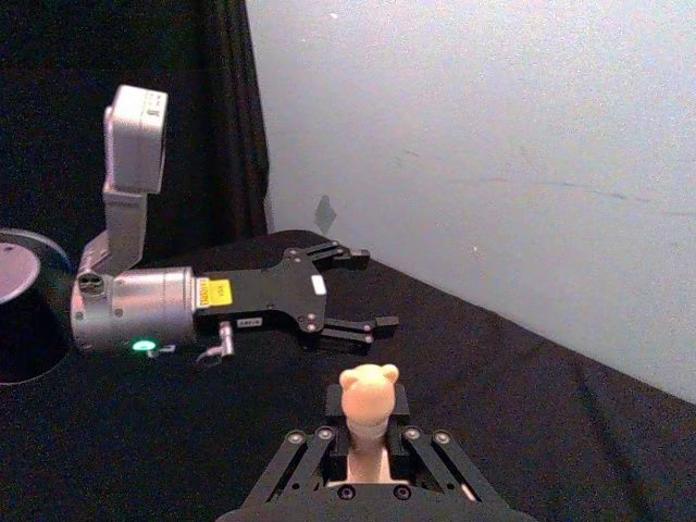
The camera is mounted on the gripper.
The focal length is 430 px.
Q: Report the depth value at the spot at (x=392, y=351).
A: 47.9 cm
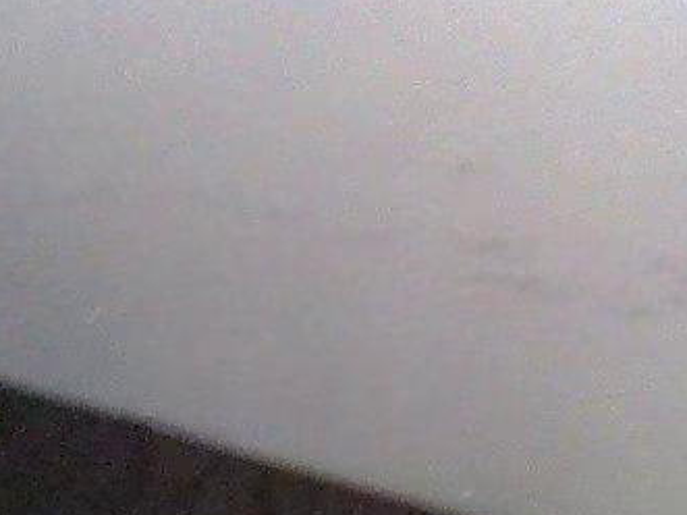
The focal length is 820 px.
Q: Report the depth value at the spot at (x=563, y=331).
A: 44.0 cm
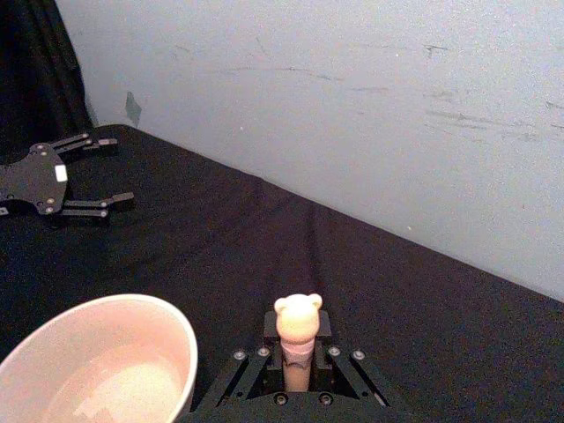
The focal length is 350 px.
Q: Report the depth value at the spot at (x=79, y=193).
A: 55.2 cm
